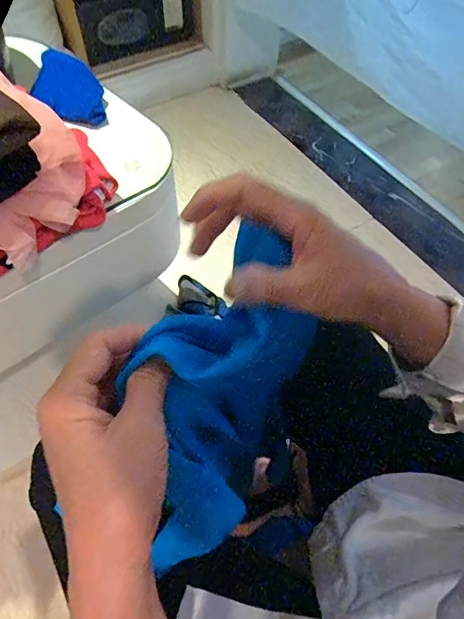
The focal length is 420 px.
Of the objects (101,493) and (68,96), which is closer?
(101,493)

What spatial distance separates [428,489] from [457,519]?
0.098 ft

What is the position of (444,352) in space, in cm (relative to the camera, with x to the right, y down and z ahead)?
(14.1, 2.8, 27.8)

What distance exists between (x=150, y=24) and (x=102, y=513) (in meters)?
1.709

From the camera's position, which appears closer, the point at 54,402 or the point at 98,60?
the point at 54,402

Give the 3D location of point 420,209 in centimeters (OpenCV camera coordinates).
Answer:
(59.6, -31.7, 132.4)

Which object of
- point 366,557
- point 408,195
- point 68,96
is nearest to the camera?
point 366,557

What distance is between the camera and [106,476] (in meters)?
0.198

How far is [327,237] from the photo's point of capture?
10.01 inches

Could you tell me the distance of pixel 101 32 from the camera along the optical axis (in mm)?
1508

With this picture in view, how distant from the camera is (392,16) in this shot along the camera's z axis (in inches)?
42.38

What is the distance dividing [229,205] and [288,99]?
4.975 feet

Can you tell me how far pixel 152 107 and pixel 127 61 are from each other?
0.639 feet

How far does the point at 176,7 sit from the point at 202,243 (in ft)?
4.948

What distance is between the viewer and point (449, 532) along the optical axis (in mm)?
351

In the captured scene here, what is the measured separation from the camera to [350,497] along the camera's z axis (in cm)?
39.9

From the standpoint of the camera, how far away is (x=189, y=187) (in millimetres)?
1316

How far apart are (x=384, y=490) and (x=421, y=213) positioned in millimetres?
1143

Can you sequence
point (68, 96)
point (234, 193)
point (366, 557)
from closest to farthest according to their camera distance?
point (234, 193), point (366, 557), point (68, 96)

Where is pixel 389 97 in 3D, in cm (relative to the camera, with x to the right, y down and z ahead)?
(47.9, -64.4, 127.2)

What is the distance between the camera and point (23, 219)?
43.0 centimetres

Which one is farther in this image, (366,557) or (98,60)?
(98,60)

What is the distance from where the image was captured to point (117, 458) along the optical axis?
0.204 m
